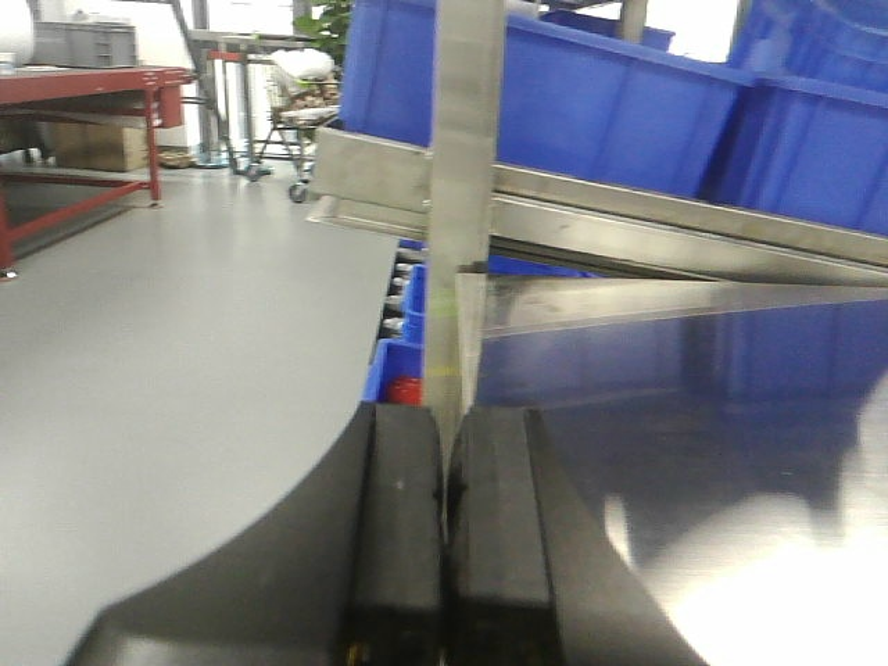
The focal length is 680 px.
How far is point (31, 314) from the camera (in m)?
2.35
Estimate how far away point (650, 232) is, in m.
0.70
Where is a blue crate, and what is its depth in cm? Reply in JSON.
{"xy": [809, 153], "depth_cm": 74.2}
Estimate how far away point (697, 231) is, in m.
0.74
